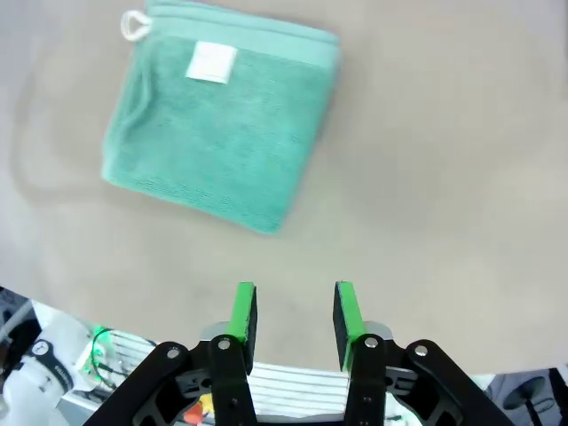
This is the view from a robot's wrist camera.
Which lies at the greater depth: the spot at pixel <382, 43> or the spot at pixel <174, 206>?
The spot at pixel <174, 206>
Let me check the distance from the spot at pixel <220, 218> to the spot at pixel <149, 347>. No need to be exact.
About 44 centimetres
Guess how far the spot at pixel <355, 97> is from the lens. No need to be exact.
About 25 centimetres
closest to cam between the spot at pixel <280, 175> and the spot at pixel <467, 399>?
The spot at pixel <467, 399>
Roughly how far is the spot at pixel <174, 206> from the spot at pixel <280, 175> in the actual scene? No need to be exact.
About 12 centimetres
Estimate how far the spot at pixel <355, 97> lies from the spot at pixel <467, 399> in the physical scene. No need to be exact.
About 24 centimetres
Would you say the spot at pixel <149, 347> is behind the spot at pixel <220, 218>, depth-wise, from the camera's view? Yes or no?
Yes
